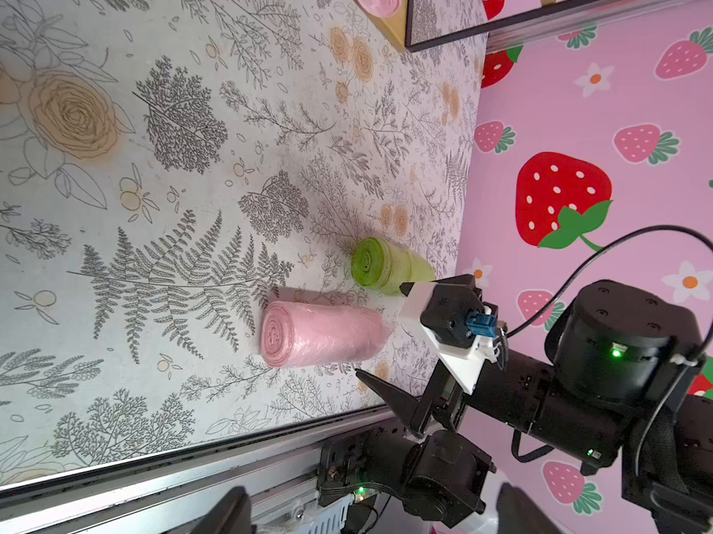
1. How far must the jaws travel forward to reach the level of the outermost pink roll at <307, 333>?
187 mm
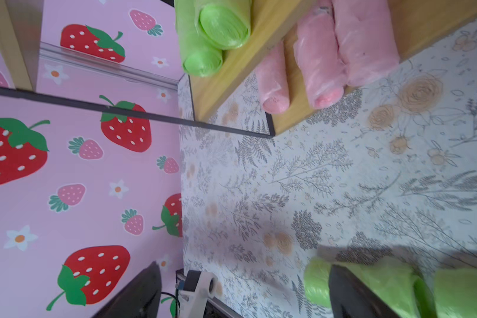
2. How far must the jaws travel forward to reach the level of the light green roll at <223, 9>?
136 mm
